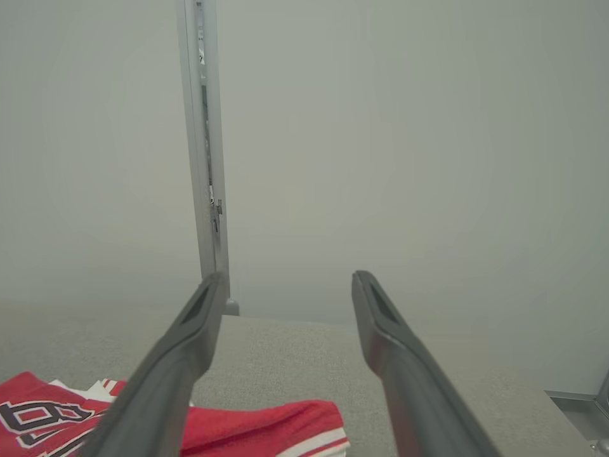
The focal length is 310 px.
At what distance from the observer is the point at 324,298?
770 mm

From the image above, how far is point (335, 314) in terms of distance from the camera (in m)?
0.778

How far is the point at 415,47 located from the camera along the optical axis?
61.0cm

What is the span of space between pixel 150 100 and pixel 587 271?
99.9 centimetres

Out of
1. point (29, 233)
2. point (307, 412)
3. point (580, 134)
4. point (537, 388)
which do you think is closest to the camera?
point (307, 412)

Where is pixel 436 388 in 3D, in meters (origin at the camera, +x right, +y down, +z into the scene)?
(0.027, 0.033, 0.064)

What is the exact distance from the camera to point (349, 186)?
69.0cm

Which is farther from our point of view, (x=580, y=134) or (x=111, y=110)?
(x=111, y=110)

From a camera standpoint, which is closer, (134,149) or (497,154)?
(497,154)

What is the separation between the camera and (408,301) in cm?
74.8

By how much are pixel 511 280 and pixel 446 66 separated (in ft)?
1.527

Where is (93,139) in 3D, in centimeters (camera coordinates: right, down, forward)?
(-48.5, -20.4, 70.2)

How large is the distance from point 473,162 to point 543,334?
1.454 ft

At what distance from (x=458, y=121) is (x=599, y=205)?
0.329 m

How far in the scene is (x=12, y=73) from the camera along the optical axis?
67.5 centimetres

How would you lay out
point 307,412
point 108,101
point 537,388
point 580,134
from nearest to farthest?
1. point 307,412
2. point 537,388
3. point 580,134
4. point 108,101

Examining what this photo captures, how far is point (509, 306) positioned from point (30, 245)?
121.6cm

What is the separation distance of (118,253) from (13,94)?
16.95 inches

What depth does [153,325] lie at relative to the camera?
0.454m

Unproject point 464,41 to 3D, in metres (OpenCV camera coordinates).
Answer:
(0.285, -0.334, 0.599)

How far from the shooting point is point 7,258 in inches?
32.00

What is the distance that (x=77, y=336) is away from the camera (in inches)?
16.17
